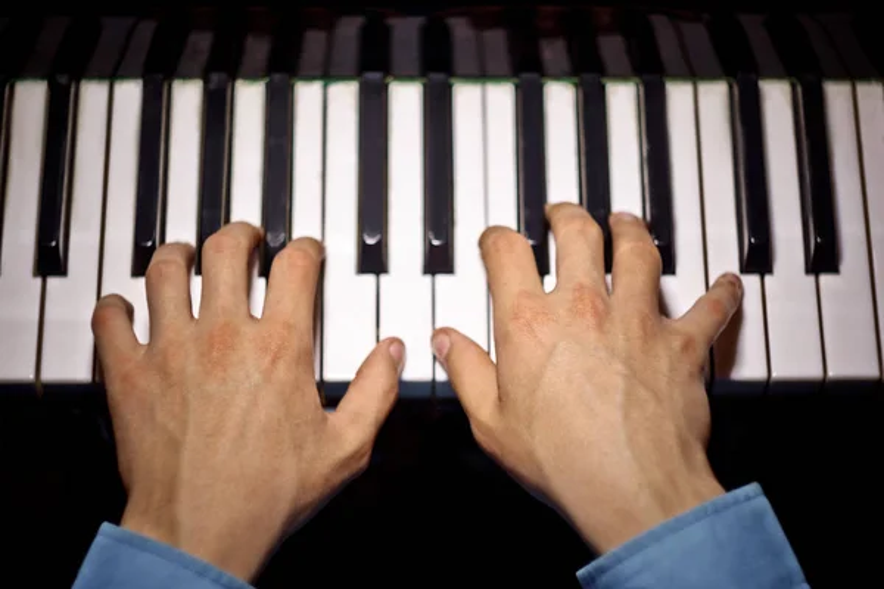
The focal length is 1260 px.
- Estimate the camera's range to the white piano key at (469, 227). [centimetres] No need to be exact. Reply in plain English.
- The distance from the camera to the white piano key at (469, 227) is 54 cm.
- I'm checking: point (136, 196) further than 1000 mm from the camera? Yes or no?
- no
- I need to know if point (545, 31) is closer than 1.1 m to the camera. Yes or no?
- yes
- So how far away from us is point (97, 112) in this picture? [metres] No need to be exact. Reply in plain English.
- In this image, the depth of point (97, 112) is roughly 0.55 m.
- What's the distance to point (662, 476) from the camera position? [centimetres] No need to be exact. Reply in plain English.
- The distance between the lens and point (662, 476) is 47 cm.
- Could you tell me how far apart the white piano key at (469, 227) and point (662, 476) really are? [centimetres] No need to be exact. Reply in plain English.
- The estimated distance from point (662, 476) to the white piano key at (469, 227) is 14 cm.
